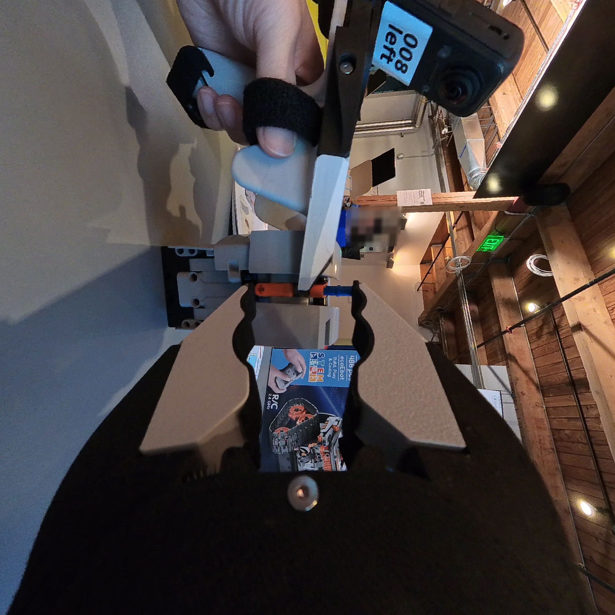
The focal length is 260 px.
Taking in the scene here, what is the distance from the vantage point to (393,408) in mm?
70

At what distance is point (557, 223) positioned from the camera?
3144mm

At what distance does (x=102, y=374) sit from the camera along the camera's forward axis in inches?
5.37

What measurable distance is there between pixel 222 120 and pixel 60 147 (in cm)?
8.1

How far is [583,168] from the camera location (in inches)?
111.50

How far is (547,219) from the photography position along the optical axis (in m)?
3.193

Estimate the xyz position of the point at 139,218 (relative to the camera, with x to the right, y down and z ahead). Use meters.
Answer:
(-0.102, -0.054, 0.161)

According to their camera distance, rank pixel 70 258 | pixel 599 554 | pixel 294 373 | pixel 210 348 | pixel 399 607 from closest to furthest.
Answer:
pixel 399 607, pixel 210 348, pixel 70 258, pixel 294 373, pixel 599 554

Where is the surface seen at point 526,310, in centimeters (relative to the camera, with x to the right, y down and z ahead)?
(319.1, 4.8, 387.3)

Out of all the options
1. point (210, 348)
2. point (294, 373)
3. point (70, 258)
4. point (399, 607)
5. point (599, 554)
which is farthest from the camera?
point (599, 554)

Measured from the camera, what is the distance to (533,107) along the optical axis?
2.402m

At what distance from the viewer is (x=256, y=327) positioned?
0.477 feet

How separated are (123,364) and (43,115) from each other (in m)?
0.119

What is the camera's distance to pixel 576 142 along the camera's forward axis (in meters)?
2.593

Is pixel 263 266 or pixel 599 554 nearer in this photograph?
pixel 263 266

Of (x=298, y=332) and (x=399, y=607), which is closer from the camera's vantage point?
(x=399, y=607)

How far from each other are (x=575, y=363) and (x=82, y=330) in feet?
14.393

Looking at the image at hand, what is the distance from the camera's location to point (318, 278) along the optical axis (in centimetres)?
14.4

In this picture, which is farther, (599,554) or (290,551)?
(599,554)

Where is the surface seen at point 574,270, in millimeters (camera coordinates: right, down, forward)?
(2916, -399, 2904)

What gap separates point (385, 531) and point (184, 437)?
0.047 metres

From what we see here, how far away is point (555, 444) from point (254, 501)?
4816 millimetres

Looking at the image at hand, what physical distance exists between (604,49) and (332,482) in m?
3.562
